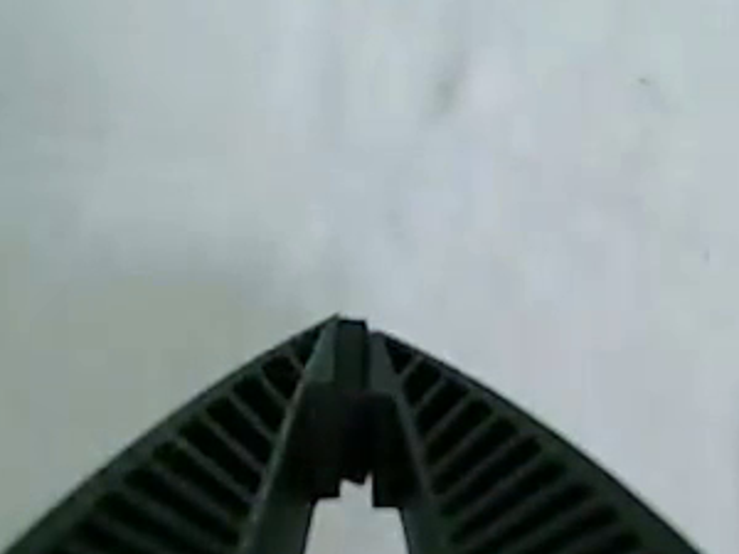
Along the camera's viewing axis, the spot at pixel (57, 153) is 19cm out.
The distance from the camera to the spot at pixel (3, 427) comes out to 18cm.
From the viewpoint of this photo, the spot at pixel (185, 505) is 10cm away.
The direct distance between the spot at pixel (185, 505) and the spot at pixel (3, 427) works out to 8cm.
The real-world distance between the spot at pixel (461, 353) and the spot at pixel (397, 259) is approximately 2cm.
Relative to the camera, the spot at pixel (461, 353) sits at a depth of 16cm.
